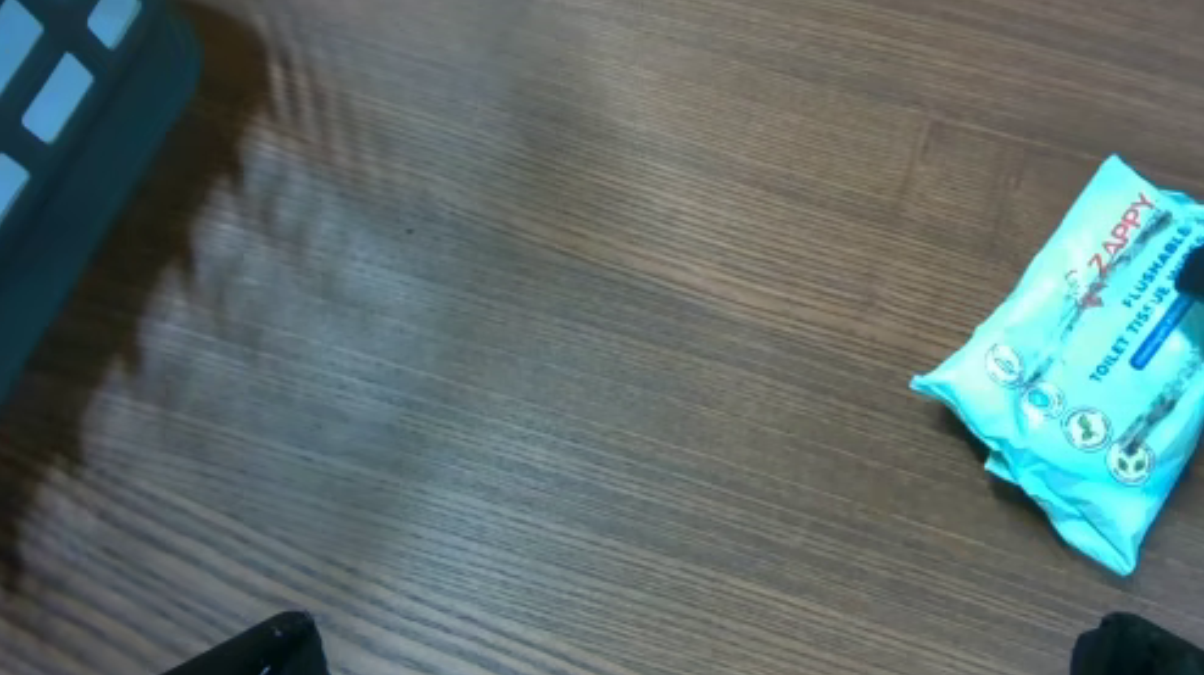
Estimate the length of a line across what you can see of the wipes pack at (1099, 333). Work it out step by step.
Real span ≈ 6.8 cm
Endpoints: (1029, 271), (1203, 424)
Span in the image = √((1203 − 1029)² + (424 − 271)²) = 232 px
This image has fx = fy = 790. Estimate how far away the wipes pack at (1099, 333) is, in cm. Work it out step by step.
Depth = focal length × real span ÷ span in the image = 790 × 6.8 ÷ 232 = 23.2 cm
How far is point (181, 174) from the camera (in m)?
0.29
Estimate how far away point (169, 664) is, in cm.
24.0
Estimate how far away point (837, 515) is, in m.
0.26
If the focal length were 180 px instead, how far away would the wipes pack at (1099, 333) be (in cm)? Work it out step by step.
Depth = focal length × real span ÷ span in the image = 180 × 6.8 ÷ 232 = 5.3 cm
